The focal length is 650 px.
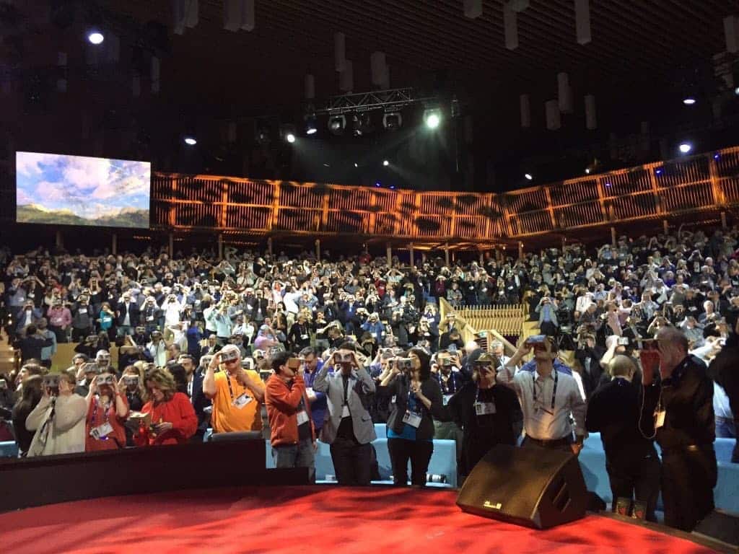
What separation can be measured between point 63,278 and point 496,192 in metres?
15.2

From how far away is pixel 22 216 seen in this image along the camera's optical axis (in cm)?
1725

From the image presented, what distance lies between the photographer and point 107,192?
18.1m

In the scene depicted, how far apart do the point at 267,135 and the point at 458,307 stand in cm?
653

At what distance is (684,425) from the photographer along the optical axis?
11.4 feet

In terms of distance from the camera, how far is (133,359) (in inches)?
397

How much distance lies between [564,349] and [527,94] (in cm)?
889

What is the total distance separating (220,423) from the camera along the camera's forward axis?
4.90 metres

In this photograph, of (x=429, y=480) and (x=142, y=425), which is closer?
(x=142, y=425)

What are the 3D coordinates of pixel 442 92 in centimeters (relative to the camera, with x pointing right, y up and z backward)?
(157, 396, -1395)

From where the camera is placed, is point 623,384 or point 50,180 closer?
point 623,384

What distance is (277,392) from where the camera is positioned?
466cm

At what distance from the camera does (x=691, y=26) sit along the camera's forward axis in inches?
494

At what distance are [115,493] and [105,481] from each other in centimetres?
8

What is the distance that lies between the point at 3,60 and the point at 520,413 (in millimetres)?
13173

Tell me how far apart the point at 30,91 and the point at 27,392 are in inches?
409

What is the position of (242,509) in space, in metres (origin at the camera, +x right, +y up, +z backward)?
(-0.60, -1.10, -3.09)

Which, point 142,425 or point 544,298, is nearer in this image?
point 142,425

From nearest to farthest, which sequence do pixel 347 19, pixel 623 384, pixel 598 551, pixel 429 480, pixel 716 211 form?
1. pixel 598 551
2. pixel 623 384
3. pixel 429 480
4. pixel 347 19
5. pixel 716 211

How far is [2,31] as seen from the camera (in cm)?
1159

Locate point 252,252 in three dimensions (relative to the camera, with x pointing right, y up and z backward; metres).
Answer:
(-3.88, 0.80, -21.48)

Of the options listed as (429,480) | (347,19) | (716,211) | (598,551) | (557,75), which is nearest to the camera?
(598,551)

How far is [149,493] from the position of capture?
11.6 ft
